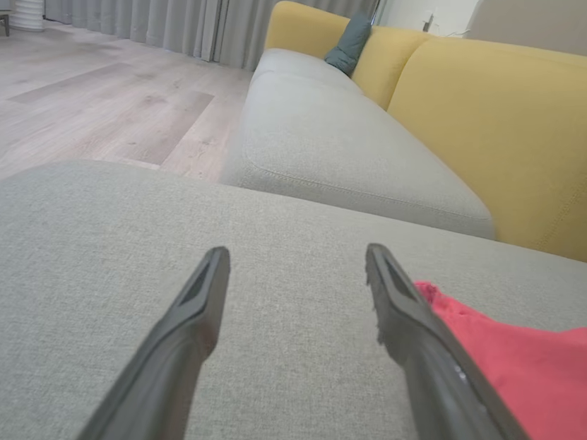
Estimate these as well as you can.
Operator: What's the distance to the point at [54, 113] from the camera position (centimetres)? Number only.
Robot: 140.6
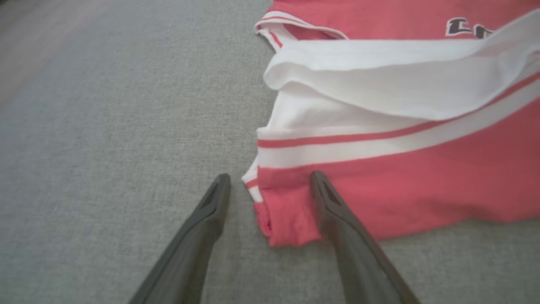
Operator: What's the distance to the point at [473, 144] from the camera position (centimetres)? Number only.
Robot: 9.6
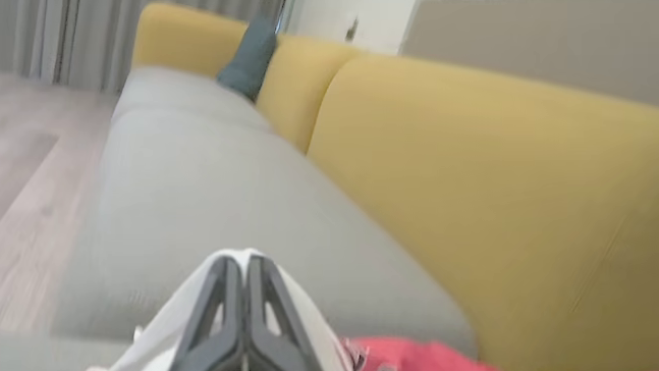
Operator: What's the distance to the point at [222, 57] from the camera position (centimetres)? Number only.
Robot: 264.4
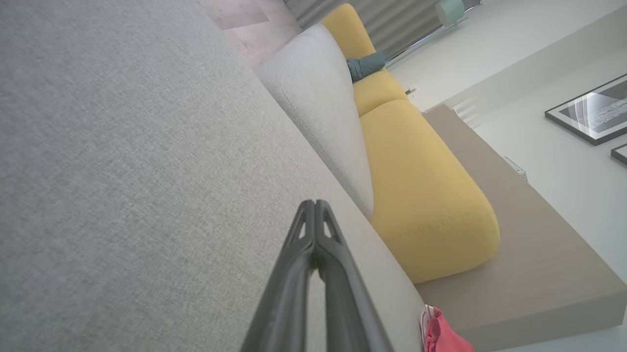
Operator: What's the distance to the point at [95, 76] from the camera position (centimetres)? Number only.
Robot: 15.8
